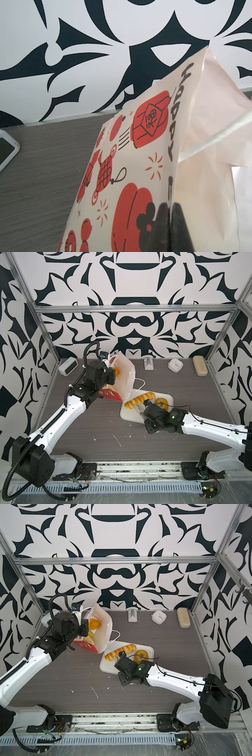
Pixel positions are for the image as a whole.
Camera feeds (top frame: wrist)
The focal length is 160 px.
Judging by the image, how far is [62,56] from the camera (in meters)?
0.435

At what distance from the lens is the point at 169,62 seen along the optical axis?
46.0 centimetres

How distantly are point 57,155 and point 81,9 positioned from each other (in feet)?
1.039

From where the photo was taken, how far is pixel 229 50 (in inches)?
17.39

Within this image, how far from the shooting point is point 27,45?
412mm

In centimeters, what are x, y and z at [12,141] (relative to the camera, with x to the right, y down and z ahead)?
(-25.0, 3.2, 46.0)

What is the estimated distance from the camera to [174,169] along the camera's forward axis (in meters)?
0.085

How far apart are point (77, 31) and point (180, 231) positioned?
42.3 centimetres

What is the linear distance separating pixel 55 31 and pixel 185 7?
0.977 feet

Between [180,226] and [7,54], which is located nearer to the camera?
[180,226]

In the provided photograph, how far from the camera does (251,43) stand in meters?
0.430

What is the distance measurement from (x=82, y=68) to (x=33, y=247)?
36.4cm

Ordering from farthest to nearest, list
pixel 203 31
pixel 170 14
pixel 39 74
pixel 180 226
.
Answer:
pixel 39 74, pixel 203 31, pixel 170 14, pixel 180 226

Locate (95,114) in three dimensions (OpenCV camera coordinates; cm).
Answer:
(-8.7, -3.7, 55.9)

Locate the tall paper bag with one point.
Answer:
(156, 145)

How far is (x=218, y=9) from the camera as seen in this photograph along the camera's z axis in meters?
0.362

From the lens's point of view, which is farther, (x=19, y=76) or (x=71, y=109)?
(x=71, y=109)

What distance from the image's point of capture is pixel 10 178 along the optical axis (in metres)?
0.446
